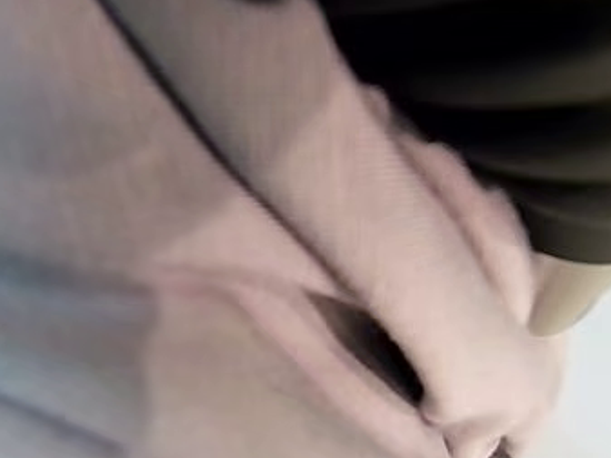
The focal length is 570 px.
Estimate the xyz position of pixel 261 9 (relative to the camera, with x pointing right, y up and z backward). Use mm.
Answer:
(-5, 22, -62)

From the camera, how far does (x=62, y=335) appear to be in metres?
0.06

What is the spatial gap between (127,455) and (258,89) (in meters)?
0.04

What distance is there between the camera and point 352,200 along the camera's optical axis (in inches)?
2.68

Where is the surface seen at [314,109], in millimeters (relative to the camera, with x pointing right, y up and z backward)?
(1, 13, -66)

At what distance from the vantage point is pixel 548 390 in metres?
0.09

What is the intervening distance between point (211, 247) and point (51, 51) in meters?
0.03

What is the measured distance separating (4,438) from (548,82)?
71mm

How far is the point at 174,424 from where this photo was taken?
0.208 ft

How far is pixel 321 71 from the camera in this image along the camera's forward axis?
65mm

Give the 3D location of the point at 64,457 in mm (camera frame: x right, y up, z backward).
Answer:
(-27, -25, -59)

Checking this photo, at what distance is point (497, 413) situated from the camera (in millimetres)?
81

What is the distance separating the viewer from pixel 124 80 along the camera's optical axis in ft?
0.20

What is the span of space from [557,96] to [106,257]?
0.05 m

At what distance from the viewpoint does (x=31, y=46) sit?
55mm

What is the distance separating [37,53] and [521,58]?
0.163 ft

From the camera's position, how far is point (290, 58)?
0.06m

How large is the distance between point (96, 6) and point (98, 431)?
45 mm
